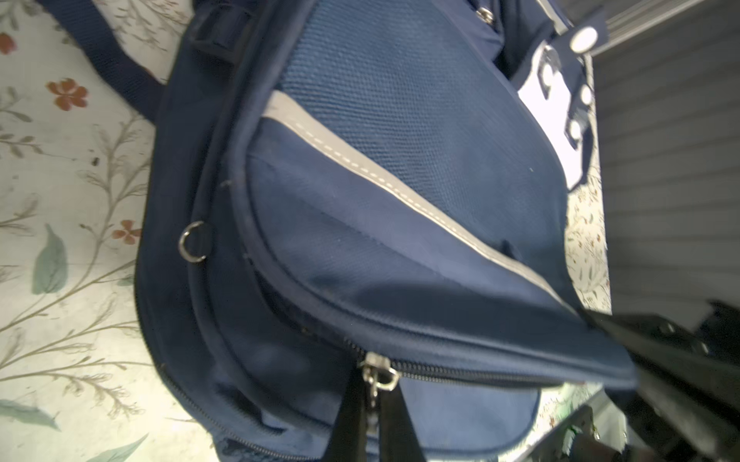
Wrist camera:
**Question:** If the gripper slid straight sideways into the strap at (147,97), which side of the strap at (147,97), as the camera sees it, would not take the hit, left or right?
**Answer:** Left

**Question:** If I widen the canvas only on the side where the strap at (147,97) lies relative to the gripper, do I extend the right or left edge?
**Answer:** Left

